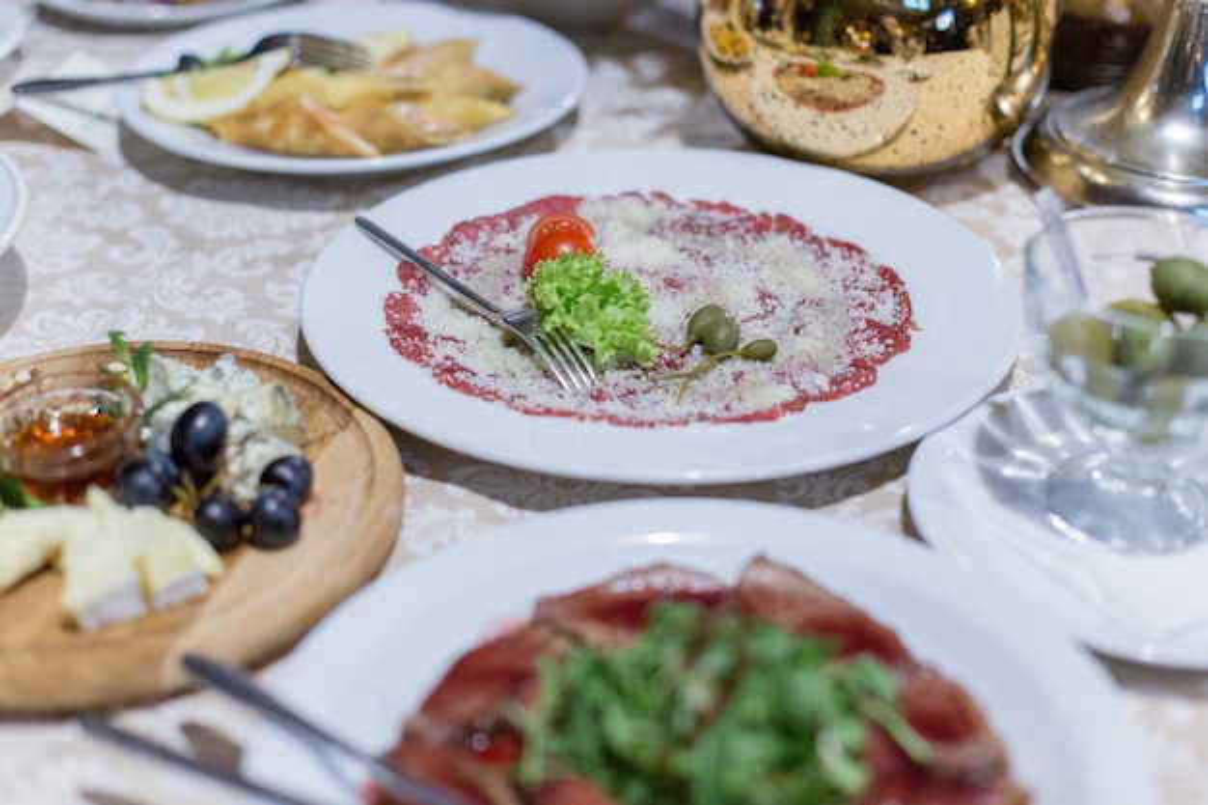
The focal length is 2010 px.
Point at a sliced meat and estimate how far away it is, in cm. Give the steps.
Pixel: (626, 603)
Endpoints: (533, 618), (722, 582)
Apparent size = √((722 - 533)² + (618 - 582)²) = 192 px
Real size ≈ 6.3 cm
Depth = focal length × real size / apparent size = 2010 × 6.3 / 192 = 66.0 cm
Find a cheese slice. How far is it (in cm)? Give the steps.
Pixel: (132, 564)
Endpoints: (64, 578), (213, 549)
Apparent size = √((213 - 64)² + (578 - 549)²) = 152 px
Real size ≈ 5.1 cm
Depth = focal length × real size / apparent size = 2010 × 5.1 / 152 = 67.4 cm
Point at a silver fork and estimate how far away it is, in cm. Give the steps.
Pixel: (274, 41)
Endpoints: (12, 87), (367, 49)
Apparent size = √((367 - 12)² + (87 - 49)²) = 357 px
Real size ≈ 20.1 cm
Depth = focal length × real size / apparent size = 2010 × 20.1 / 357 = 113.2 cm
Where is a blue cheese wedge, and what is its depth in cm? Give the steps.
Pixel: (242, 408)
Endpoints: (147, 373), (300, 452)
Apparent size = √((300 - 147)² + (452 - 373)²) = 172 px
Real size ≈ 6.5 cm
Depth = focal length × real size / apparent size = 2010 × 6.5 / 172 = 76.0 cm
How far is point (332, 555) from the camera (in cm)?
70.8
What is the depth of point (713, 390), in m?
0.808
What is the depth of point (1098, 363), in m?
0.691
